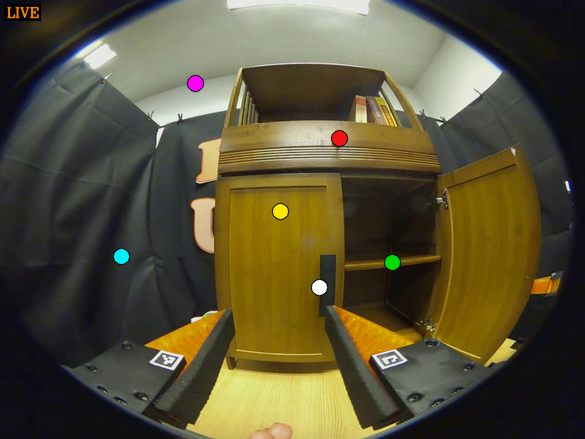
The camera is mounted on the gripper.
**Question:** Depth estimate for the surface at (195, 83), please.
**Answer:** 165.8cm

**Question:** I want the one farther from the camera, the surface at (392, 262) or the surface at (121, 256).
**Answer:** The surface at (121, 256)

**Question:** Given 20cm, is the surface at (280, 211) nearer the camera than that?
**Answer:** No

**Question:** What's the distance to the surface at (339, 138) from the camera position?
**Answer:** 40.3cm

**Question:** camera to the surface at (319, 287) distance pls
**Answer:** 38.5cm

